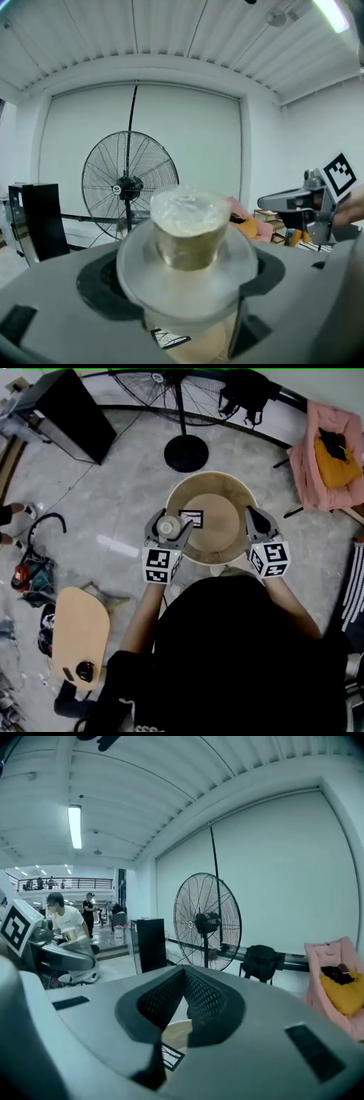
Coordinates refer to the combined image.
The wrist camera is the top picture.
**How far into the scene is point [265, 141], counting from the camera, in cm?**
157.6 cm

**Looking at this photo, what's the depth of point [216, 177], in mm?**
1701 mm

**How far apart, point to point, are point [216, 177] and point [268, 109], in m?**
1.719 m

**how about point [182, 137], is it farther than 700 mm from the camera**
yes

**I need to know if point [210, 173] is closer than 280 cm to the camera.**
yes

